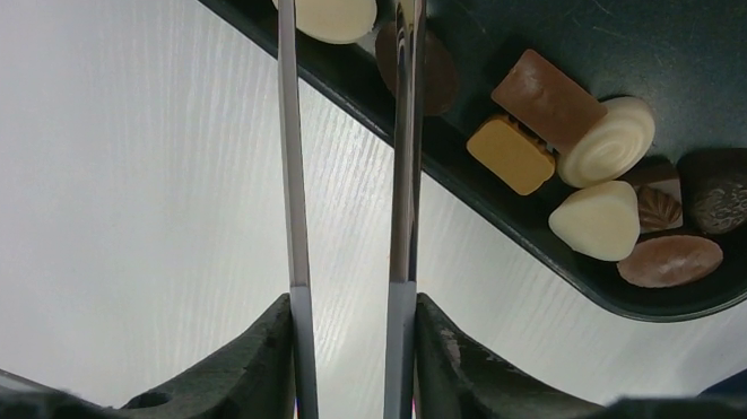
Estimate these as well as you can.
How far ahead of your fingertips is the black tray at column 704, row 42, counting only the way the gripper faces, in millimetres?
77 millimetres

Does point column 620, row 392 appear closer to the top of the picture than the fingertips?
no

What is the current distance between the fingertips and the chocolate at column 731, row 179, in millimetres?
140 millimetres

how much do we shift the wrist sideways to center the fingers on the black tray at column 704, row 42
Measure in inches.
4.7 inches right

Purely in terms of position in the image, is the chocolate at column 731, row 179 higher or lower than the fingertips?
higher

